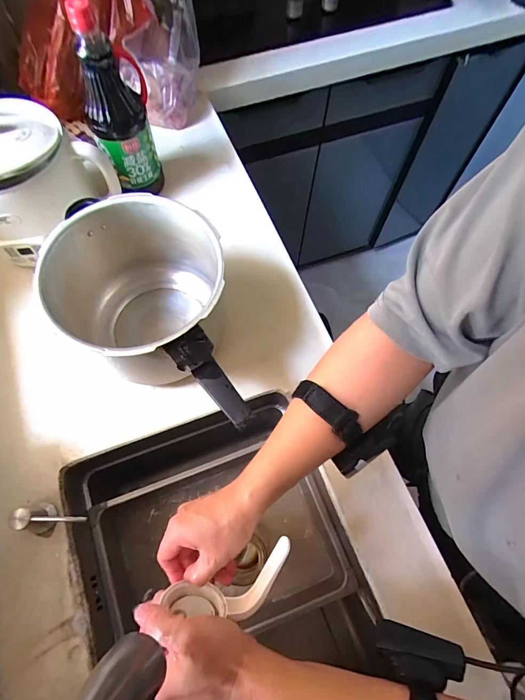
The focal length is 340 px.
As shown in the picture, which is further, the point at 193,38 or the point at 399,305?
the point at 193,38

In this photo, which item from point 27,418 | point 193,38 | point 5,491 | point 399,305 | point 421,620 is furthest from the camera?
point 193,38

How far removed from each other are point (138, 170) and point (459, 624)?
0.836m

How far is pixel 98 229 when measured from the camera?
499 mm

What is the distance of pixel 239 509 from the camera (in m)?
0.313

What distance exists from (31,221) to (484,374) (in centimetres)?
63.1

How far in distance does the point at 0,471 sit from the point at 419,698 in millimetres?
563

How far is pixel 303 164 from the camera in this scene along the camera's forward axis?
1168 mm

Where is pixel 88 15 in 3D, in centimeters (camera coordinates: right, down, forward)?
(-22.7, -42.1, 48.8)

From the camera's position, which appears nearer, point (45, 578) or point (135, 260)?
point (45, 578)

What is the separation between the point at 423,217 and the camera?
5.404 ft

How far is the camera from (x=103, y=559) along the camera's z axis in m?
0.471

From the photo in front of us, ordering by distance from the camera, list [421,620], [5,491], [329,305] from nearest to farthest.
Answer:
[421,620]
[5,491]
[329,305]

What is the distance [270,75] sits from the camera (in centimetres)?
86.5

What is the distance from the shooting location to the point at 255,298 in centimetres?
57.9

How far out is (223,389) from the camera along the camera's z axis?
395mm

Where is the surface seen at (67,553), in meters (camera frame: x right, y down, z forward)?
(-0.266, 0.279, 0.414)

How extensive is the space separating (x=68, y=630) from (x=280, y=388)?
0.437m

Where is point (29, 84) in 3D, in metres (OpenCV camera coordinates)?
(-0.446, -0.492, 0.698)

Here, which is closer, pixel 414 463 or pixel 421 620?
pixel 421 620

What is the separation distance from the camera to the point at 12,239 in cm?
55.1

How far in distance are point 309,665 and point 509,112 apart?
4.939ft

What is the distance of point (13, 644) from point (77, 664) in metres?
0.086
